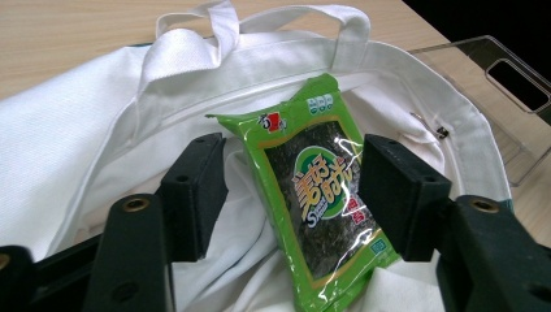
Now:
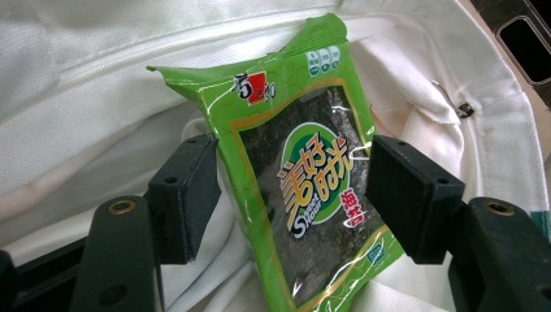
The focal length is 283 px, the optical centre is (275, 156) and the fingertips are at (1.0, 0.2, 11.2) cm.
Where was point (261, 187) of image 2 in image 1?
[281, 187]
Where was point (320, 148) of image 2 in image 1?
[324, 164]
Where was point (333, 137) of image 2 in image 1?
[333, 156]
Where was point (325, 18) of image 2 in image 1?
[321, 77]
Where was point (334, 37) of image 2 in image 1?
[328, 88]
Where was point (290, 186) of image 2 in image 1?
[302, 189]
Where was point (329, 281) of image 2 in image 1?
[339, 263]
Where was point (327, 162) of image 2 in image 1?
[330, 174]
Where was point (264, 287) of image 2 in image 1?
[289, 267]
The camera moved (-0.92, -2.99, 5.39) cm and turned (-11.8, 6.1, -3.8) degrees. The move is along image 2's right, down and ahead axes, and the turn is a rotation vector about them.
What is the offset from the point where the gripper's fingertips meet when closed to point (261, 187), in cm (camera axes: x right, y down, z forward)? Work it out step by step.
In image 1: (281, 187)
Lens distortion: small
Corrected for the turn = (281, 187) rotated by (11.8, -6.1, 3.8) degrees = (251, 128)
Parallax in y = 128 - 187 = -59 px
Pixels from centre = 128 - 156 = -28 px
Depth = (focal length * move down - pixels from centre * move ahead) / parallax = (283 * (-2.99) - (-28) * 5.39) / (-59) = (-846.17 - (-150.92)) / (-59) = -695.25 / (-59) = 11.8 cm
Right of the camera = (x - centre x) * depth / focal length = (261 - 275) * 11.8 / 283 = -0.6 cm
Down from the camera = (y - centre y) * depth / focal length = (187 - 156) * 11.8 / 283 = 1.3 cm
Offset = (right, down, depth) - fingertips = (-0.6, 1.3, 11.8) - (1.0, 0.2, 11.2) = (-1.6, 1.1, 0.6) cm
Between the fingers? maybe
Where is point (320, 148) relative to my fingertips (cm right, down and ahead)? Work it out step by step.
In image 1: (324, 164)
Lens distortion: small
Corrected for the turn = (324, 164) rotated by (11.8, -6.1, 3.8) degrees = (295, 108)
Parallax in y = 108 - 148 = -40 px
Pixels from centre = 108 - 156 = -48 px
Depth = (focal length * move down - pixels from centre * move ahead) / parallax = (283 * (-2.99) - (-48) * 5.39) / (-40) = (-846.17 - (-258.72)) / (-40) = -587.45 / (-40) = 14.7 cm
Right of the camera = (x - centre x) * depth / focal length = (320 - 275) * 14.7 / 283 = 2.3 cm
Down from the camera = (y - centre y) * depth / focal length = (148 - 156) * 14.7 / 283 = -0.4 cm
Offset = (right, down, depth) - fingertips = (2.3, -0.4, 14.7) - (1.0, 0.2, 11.2) = (1.3, -0.6, 3.5) cm
Between the fingers? no
